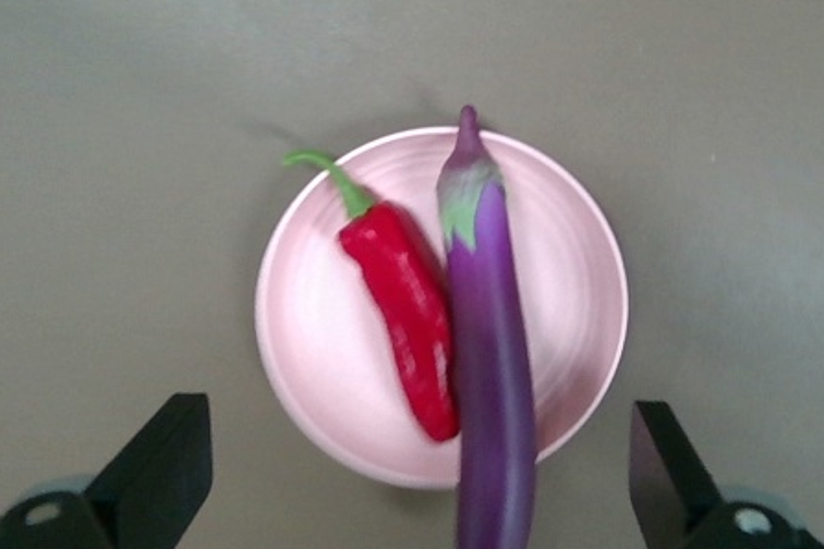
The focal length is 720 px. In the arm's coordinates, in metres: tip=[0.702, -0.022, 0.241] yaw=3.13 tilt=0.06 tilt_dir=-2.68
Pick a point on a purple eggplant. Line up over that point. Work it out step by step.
Purple eggplant: at (491, 365)
Spot straight below the gripper: (425, 269)
Offset right in the image ≈ 0.032 m
Offset up in the image ≈ -0.044 m
Image right, in the arm's axes = (cos(yaw), sin(yaw)) = (cos(3.13), sin(3.13)) = (-1.000, 0.012)
Image up, in the arm's axes = (-sin(yaw), cos(yaw)) = (-0.012, -1.000)
Move = offset right × image right + offset up × image up = 0.032 × (-1.000, 0.012) + (-0.044) × (-0.012, -1.000) = (-0.031, 0.044) m
Goal = tip + move = (0.702, -0.022) + (-0.031, 0.044) = (0.671, 0.022) m
Length of the move = √((-0.031)² + 0.044²) = 0.054 m
Already lined up (within 0.02 m)? 0.054 ≥ 0.02, so no
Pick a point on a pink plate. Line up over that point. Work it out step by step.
Pink plate: at (319, 325)
Spot straight below the gripper: (425, 269)
Offset right in the image ≈ -0.060 m
Offset up in the image ≈ -0.036 m
Image right, in the arm's axes = (cos(yaw), sin(yaw)) = (cos(3.13), sin(3.13)) = (-1.000, 0.012)
Image up, in the arm's axes = (-sin(yaw), cos(yaw)) = (-0.012, -1.000)
Move = offset right × image right + offset up × image up = -0.060 × (-1.000, 0.012) + (-0.036) × (-0.012, -1.000) = (0.060, 0.035) m
Goal = tip + move = (0.702, -0.022) + (0.060, 0.035) = (0.762, 0.013) m
Length of the move = √(0.060² + 0.035²) = 0.069 m
Already lined up (within 0.02 m)? 0.069 ≥ 0.02, so no
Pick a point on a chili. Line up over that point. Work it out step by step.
Chili: at (380, 236)
Spot straight below the gripper: (425, 269)
Offset right in the image ≈ -0.022 m
Offset up in the image ≈ 0.018 m
Image right, in the arm's axes = (cos(yaw), sin(yaw)) = (cos(3.13), sin(3.13)) = (-1.000, 0.012)
Image up, in the arm's axes = (-sin(yaw), cos(yaw)) = (-0.012, -1.000)
Move = offset right × image right + offset up × image up = -0.022 × (-1.000, 0.012) + 0.018 × (-0.012, -1.000) = (0.022, -0.018) m
Goal = tip + move = (0.702, -0.022) + (0.022, -0.018) = (0.724, -0.040) m
Length of the move = √(0.022² + (-0.018)²) = 0.028 m
Already lined up (within 0.02 m)? 0.028 ≥ 0.02, so no
